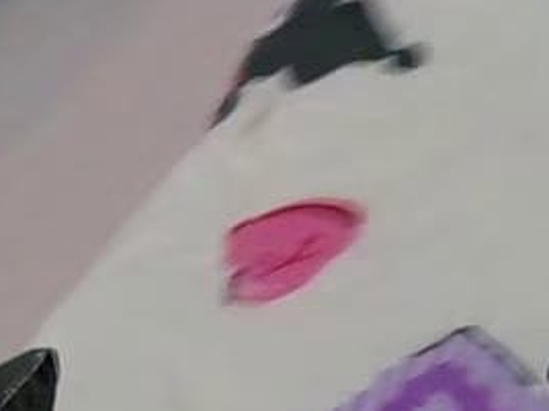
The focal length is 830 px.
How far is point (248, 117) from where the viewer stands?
1.896 feet

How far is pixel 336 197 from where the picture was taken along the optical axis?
1.419ft

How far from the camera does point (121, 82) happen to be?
838mm

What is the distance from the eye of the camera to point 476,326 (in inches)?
11.55

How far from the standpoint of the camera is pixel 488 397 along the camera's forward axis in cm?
25.9

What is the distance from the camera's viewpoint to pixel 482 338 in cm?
28.6

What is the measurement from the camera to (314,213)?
432mm

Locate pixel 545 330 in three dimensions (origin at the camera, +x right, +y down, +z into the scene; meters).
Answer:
(0.089, 0.041, 0.274)

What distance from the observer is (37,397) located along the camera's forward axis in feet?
0.33

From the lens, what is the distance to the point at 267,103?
576 millimetres
